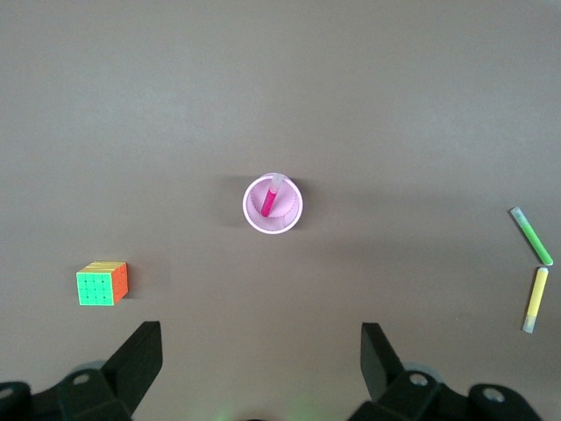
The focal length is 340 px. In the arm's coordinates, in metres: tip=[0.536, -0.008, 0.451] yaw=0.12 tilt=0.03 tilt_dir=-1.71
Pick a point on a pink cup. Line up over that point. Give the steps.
Pink cup: pixel (287, 206)
Going straight down, the gripper lands at: (279, 222)
Offset right in the picture ≈ 0.014 m
Offset up in the picture ≈ 0.023 m
Picture right, in the arm's axes = (cos(yaw), sin(yaw)) = (cos(0.12), sin(0.12)) = (0.993, 0.120)
Picture up, in the arm's axes = (-sin(yaw), cos(yaw)) = (-0.120, 0.993)
Move = offset right · picture right + offset up · picture up = 0.014 · (0.993, 0.120) + 0.023 · (-0.120, 0.993) = (0.011, 0.025) m
New position = tip + move = (0.536, -0.008) + (0.011, 0.025) = (0.547, 0.017) m
Length of the move = √(0.011² + 0.025²) = 0.027 m
Lined up to begin with (within 0.02 m)? 0.027 ≥ 0.02, so no
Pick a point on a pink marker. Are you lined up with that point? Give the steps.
Pink marker: pixel (277, 179)
Going straight down, the gripper lands at: (279, 222)
Offset right in the picture ≈ 0.000 m
Offset up in the picture ≈ 0.073 m
Picture right, in the arm's axes = (cos(yaw), sin(yaw)) = (cos(0.12), sin(0.12)) = (0.993, 0.120)
Picture up, in the arm's axes = (-sin(yaw), cos(yaw)) = (-0.120, 0.993)
Move = offset right · picture right + offset up · picture up = 0.000 · (0.993, 0.120) + 0.073 · (-0.120, 0.993) = (-0.009, 0.072) m
New position = tip + move = (0.536, -0.008) + (-0.009, 0.072) = (0.527, 0.064) m
Length of the move = √((-0.009)² + 0.072²) = 0.073 m
Lined up (within 0.02 m)? 0.073 ≥ 0.02, so no
